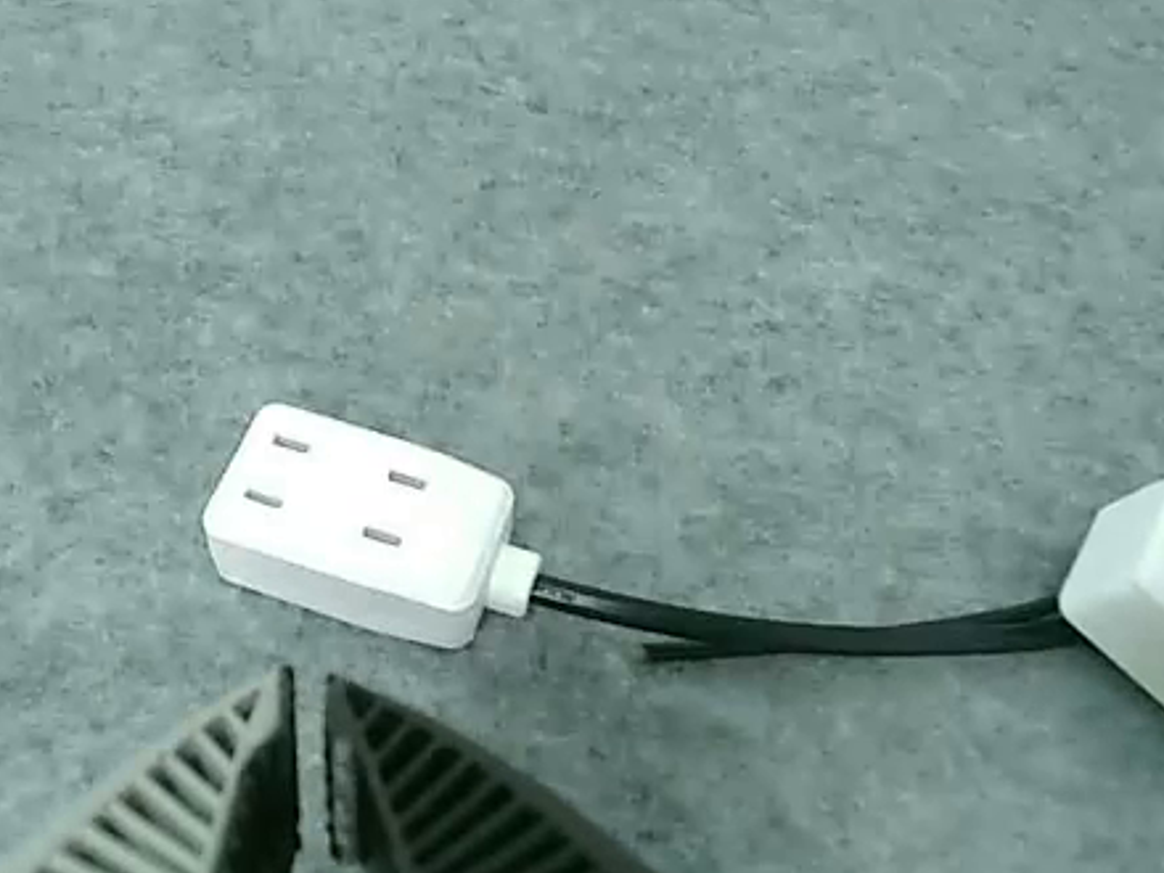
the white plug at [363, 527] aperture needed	1.3 inches
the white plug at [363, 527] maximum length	2.2 inches
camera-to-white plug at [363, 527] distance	7.9 inches
